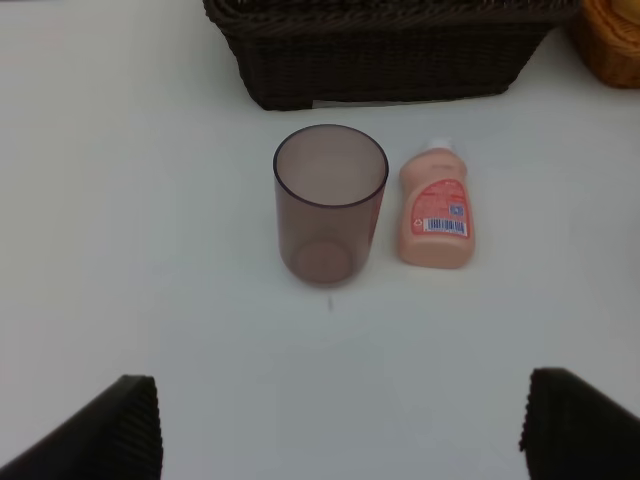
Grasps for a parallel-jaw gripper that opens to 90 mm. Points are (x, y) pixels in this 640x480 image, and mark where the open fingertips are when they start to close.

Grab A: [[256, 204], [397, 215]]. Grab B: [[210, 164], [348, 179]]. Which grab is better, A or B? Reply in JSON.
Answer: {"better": "A", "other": "finger_hits_object"}

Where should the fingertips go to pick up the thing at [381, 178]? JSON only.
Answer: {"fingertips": [[256, 198], [397, 210]]}

